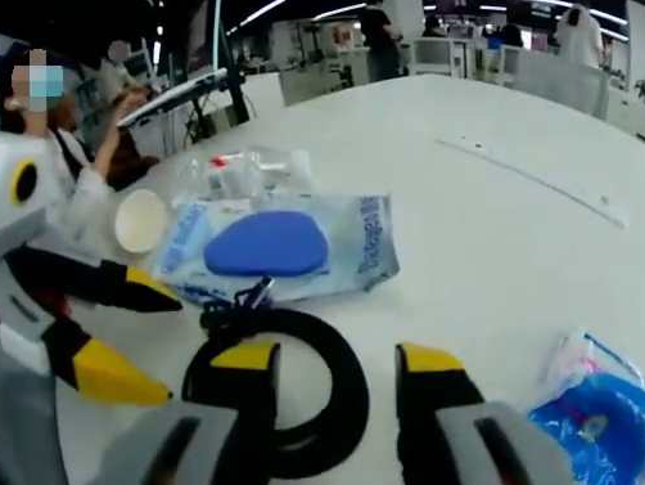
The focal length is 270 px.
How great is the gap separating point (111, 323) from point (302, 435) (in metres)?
0.214

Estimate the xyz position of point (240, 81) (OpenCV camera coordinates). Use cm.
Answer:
(-23.3, -44.4, 63.1)

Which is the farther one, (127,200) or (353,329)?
(127,200)

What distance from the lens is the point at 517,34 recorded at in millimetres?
1574

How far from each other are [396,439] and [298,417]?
5.4 centimetres

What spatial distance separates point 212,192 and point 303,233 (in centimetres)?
13.1

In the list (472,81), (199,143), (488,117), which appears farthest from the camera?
(472,81)

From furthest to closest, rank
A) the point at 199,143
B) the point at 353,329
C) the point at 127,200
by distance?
the point at 199,143 > the point at 127,200 > the point at 353,329

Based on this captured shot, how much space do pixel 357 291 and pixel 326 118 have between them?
0.436m

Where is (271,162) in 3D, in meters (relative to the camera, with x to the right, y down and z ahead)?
(-0.056, -0.087, 0.282)

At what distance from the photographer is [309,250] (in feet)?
0.683

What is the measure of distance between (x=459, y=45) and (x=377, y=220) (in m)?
3.373

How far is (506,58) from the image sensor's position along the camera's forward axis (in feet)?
5.162

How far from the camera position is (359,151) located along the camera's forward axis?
356mm

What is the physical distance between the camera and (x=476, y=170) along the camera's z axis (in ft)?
0.899

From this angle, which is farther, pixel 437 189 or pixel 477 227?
pixel 437 189

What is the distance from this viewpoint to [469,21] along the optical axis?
205.4 centimetres

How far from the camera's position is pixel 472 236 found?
0.201 meters

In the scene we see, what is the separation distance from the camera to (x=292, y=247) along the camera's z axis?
213 millimetres

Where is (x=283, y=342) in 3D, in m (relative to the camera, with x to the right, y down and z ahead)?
(-0.025, 0.065, 0.165)

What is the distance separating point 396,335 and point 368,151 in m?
0.269

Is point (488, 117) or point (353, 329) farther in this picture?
point (488, 117)

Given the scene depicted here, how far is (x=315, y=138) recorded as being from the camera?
16.66 inches
